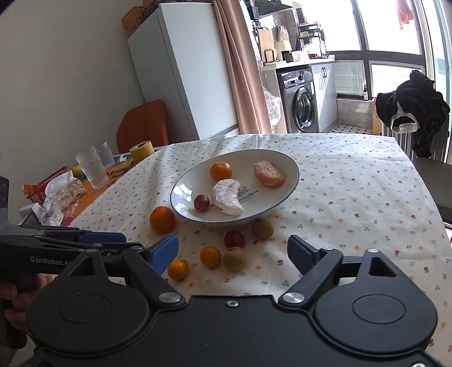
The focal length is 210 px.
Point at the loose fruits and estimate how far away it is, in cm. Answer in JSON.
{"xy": [210, 256], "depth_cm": 23.6}
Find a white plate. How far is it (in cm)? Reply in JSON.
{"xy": [291, 166], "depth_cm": 33.4}
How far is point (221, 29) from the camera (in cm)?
105.5
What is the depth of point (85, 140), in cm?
115.1
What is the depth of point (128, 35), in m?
1.101
